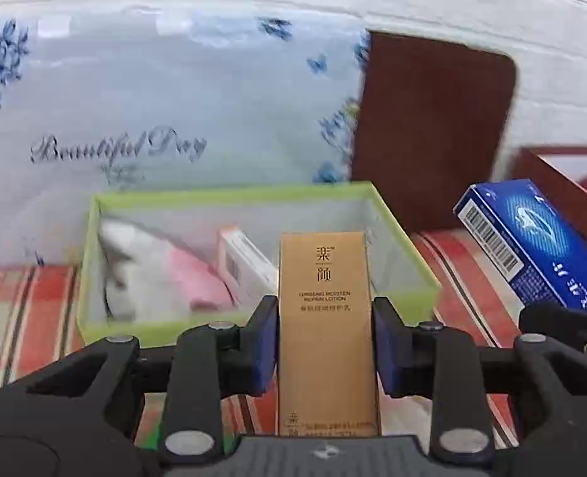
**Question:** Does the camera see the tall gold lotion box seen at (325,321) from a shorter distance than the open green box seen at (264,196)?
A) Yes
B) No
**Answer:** A

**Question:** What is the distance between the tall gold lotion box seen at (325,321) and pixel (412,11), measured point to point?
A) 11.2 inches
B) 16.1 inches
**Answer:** B

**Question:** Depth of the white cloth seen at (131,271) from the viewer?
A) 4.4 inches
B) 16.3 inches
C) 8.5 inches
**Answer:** B

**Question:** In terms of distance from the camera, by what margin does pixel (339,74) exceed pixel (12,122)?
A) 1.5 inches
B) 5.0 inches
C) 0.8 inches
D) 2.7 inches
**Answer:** D

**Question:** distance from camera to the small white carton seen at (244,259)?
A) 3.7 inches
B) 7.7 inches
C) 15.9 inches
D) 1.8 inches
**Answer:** C

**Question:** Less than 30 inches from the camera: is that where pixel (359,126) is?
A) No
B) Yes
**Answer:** B

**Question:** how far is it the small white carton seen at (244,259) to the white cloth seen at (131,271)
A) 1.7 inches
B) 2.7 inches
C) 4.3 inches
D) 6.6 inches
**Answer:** C

